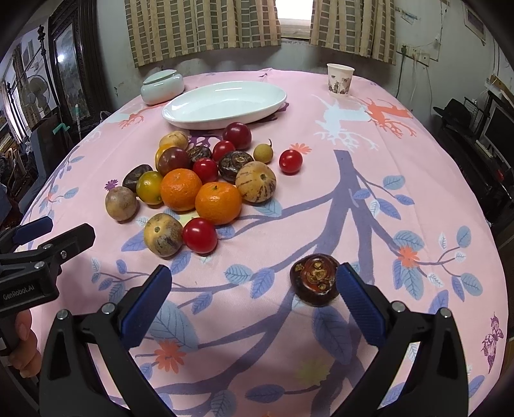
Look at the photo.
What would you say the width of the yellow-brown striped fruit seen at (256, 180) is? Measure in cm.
3.9 cm.
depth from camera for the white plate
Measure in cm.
38.3 cm.
